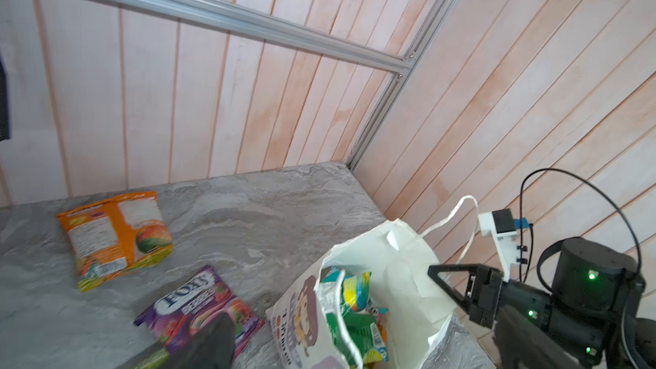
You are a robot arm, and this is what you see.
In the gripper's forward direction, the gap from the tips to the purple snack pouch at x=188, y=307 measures 8.4 in.
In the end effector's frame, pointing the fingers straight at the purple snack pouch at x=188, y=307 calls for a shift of 10.7 in left and 10.7 in down.
